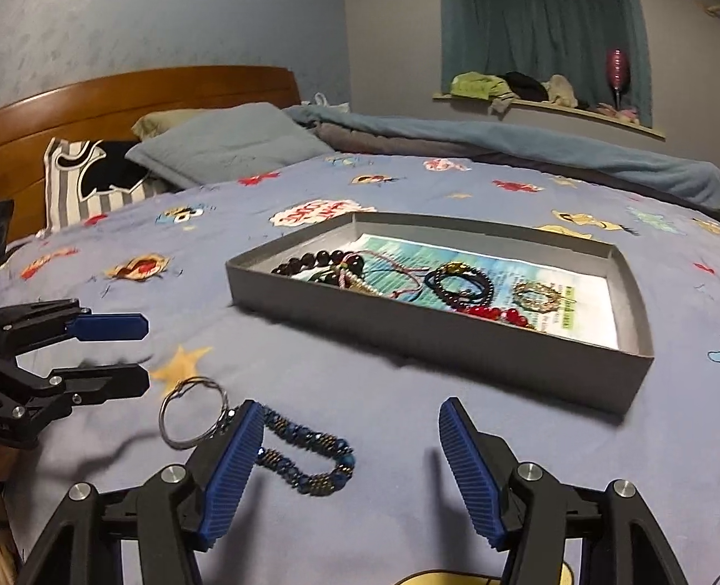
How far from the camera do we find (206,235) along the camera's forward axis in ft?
1.545

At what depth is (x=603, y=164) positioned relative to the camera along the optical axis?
85.6cm

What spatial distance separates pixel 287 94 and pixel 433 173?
1337 mm

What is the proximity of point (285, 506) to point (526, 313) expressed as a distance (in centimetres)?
19.9

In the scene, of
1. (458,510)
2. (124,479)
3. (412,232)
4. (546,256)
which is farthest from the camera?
(412,232)

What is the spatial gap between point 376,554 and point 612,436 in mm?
119

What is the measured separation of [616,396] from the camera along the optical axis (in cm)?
12.5

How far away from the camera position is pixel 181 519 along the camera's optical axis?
0.184 feet

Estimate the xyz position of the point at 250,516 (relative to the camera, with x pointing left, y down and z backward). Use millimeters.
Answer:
(44, 89, -111)

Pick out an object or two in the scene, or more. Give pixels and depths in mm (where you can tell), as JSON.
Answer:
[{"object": "tray", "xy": [464, 341], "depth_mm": 165}, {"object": "ring", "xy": [194, 419]}, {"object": "gold bracelet", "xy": [536, 297]}]

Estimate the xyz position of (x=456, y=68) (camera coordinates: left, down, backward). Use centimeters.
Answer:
(-69.6, -161.6, -199.2)

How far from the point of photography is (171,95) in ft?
3.687

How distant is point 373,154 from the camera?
1265mm

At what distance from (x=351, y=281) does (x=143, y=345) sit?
17.2cm

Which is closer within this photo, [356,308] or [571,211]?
[356,308]

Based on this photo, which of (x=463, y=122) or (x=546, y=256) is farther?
(x=463, y=122)

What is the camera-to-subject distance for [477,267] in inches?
11.92

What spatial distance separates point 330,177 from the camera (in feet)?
2.708
